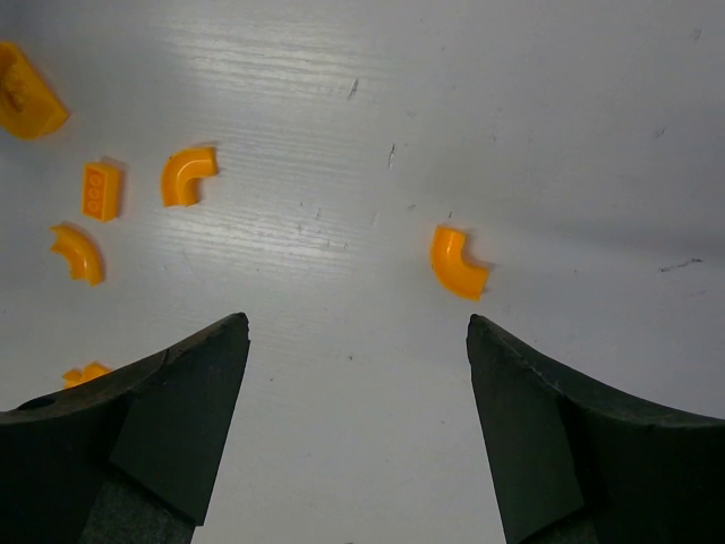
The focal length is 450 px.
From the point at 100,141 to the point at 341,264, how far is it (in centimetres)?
15.8

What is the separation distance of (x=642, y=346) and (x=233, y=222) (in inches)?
9.11

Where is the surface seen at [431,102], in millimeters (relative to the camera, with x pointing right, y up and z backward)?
(28, 80, -212)

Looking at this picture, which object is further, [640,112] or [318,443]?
[318,443]

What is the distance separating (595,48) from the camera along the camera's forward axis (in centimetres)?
19.0

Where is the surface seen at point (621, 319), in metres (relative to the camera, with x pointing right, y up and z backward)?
(0.128, -0.025, -0.227)

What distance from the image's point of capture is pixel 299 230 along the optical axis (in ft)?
0.814

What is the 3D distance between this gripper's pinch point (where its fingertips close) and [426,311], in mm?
105

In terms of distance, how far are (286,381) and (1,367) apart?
237 millimetres

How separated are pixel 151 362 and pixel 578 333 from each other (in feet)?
0.683

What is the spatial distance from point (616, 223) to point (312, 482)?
0.253 m

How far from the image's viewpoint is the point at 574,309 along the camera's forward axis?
230mm

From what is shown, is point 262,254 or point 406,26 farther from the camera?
point 262,254

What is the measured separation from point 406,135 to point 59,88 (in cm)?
20.1

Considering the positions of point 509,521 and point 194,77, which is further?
point 194,77

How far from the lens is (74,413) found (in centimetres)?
6.8

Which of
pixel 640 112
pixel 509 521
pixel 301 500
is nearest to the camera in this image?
pixel 509 521

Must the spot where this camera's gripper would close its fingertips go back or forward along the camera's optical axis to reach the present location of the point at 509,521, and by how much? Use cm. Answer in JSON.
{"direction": "back", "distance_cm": 4.6}

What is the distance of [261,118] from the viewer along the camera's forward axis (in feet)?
0.759

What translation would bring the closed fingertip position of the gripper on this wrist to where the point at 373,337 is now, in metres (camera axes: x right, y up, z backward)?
(0.006, -0.021, -0.111)

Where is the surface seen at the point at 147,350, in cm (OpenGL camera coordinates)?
(-15.3, -5.5, -30.2)

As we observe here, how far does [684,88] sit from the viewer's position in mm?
188

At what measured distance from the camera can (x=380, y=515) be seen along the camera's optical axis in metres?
0.306

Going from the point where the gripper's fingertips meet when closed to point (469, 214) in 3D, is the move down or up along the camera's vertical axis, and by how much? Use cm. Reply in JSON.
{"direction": "up", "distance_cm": 4.6}

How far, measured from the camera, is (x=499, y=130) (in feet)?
0.687

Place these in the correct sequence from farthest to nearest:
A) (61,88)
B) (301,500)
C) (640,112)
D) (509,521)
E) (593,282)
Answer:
(301,500) → (61,88) → (593,282) → (640,112) → (509,521)

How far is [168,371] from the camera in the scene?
94mm
